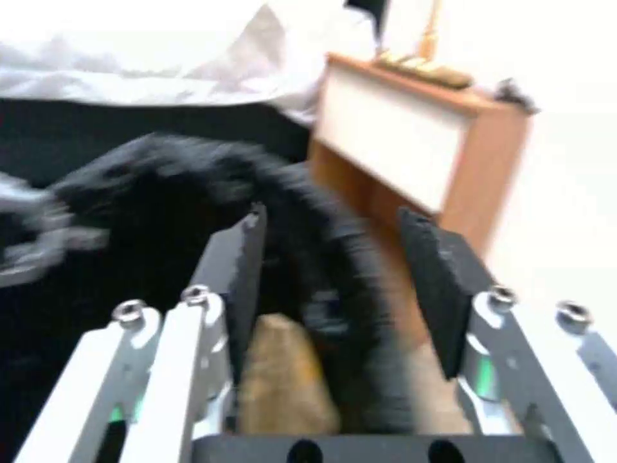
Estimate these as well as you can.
Q: farther from camera: the spot at pixel (312, 80) than the spot at pixel (342, 359)? Yes or no?
A: yes
Q: farther from camera: the spot at pixel (522, 247) than the spot at pixel (247, 202)? Yes or no?
A: yes
Q: farther from camera: the spot at pixel (128, 206) than the spot at pixel (562, 177)? Yes or no?
A: no
Q: the camera and the spot at pixel (76, 187) more than 3.2 inches apart? Yes or no?
A: yes
